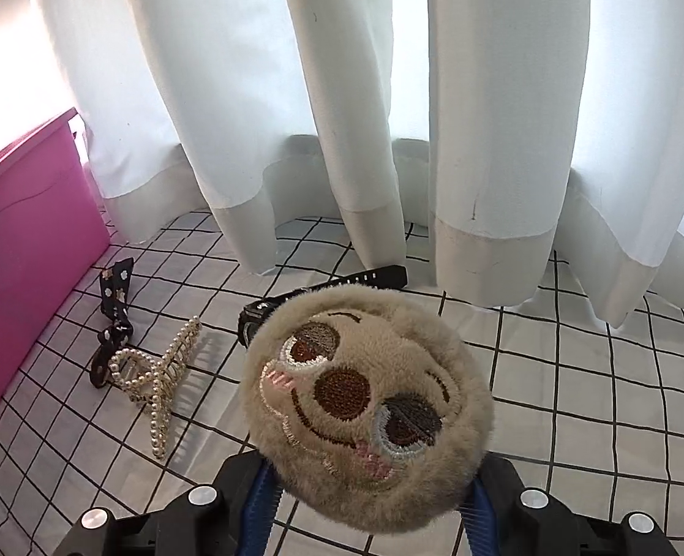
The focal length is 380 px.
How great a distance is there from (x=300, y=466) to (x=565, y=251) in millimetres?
318

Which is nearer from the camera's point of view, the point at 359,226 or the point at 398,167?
the point at 359,226

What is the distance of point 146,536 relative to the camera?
2.39 inches

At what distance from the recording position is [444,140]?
0.21 m

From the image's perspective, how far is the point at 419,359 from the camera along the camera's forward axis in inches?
3.53

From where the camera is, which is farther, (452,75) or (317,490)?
(452,75)

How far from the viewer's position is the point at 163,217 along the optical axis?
42.6cm

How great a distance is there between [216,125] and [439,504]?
272 millimetres

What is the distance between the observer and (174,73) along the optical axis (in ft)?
0.72

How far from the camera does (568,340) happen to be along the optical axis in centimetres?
24.5

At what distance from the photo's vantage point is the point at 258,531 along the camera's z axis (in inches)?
2.71

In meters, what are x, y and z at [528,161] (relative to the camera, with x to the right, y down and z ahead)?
(0.106, -0.071, 0.193)

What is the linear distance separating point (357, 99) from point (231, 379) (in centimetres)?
20.7

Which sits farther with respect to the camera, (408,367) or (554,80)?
(554,80)

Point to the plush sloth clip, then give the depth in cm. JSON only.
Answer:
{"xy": [365, 403], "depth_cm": 8.1}

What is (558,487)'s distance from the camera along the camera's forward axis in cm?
17.0

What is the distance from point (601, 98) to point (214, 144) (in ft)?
0.93

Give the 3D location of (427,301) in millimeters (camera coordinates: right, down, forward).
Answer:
(66, 18, 289)
